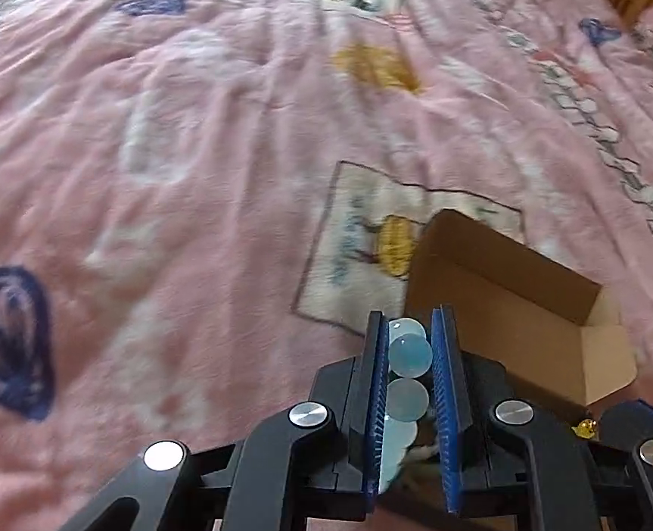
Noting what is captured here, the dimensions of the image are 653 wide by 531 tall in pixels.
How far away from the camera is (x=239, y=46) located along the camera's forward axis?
0.541 meters

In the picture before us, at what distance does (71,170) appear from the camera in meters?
0.363

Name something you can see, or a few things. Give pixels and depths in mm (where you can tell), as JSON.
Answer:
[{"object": "open cardboard box", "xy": [506, 300], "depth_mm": 342}, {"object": "light-blue bead bracelet", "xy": [408, 357]}, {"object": "pink patterned quilt", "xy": [144, 117], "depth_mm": 424}]

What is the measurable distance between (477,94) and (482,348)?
37.1cm

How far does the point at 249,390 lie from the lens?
274mm

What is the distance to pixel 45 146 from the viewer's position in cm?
37.7

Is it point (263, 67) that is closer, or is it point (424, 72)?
point (263, 67)

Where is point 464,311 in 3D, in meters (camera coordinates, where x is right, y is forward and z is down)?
(0.098, 0.322, 0.034)

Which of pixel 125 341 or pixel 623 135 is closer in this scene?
pixel 125 341

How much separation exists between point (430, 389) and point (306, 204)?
27.9 centimetres

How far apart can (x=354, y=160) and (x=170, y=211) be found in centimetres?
17.8

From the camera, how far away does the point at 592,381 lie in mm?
277

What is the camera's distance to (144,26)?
1.824 ft

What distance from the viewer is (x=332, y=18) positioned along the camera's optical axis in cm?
63.3

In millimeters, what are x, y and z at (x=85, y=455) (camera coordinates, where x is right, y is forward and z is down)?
(-150, 239, 116)

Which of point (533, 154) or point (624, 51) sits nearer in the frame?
point (533, 154)

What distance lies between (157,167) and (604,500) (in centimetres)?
39.2

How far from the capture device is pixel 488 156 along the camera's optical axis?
460 millimetres
